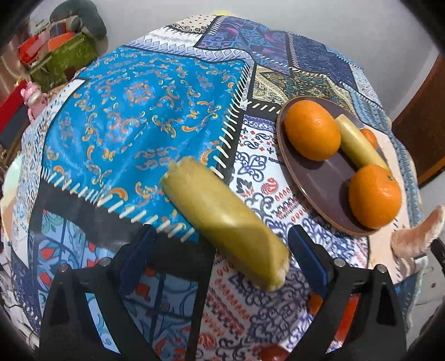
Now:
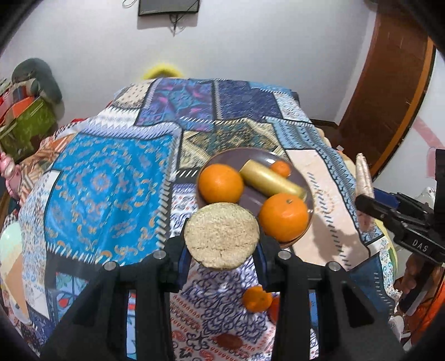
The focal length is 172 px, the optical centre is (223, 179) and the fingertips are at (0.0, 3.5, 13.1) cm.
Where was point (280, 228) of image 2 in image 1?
[375, 207]
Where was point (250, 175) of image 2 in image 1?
[343, 132]
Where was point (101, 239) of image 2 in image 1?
[117, 169]
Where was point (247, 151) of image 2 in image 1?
[334, 106]
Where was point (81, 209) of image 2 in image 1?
[100, 124]
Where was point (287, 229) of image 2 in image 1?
[382, 211]
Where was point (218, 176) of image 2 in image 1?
[318, 115]
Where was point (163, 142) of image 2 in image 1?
[233, 66]
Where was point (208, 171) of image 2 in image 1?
[303, 105]
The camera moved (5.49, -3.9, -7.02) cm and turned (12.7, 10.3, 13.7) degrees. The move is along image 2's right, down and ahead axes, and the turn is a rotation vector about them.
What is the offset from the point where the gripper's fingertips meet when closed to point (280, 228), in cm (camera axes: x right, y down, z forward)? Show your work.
In image 1: (375, 207)
Lens distortion: too large to triangulate
Depth by eye ~ 19.5 cm
Right of the camera ~ 6.9 cm
Down from the camera ~ 6.0 cm
From the fingertips = (right, down, depth) - fingertips = (6.9, 6.0, 19.5) - (0.0, 3.5, 13.1) = (6.9, 2.5, 6.4) cm
Between the fingers? no
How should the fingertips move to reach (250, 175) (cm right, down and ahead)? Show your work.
In image 1: (343, 132)
Lens distortion: too large to triangulate
Depth by eye ~ 26.4 cm
Right of the camera = (x - centre x) * depth / focal length = (250 - 223) * 26.4 / 172 = 4.1 cm
Down from the camera = (y - centre y) * depth / focal length = (175 - 179) * 26.4 / 172 = -0.6 cm
From the fingertips = (right, down, depth) - fingertips = (4.1, -0.6, 26.4) - (0.0, 3.5, 13.1) = (4.1, -4.1, 13.3) cm
Between the fingers? no
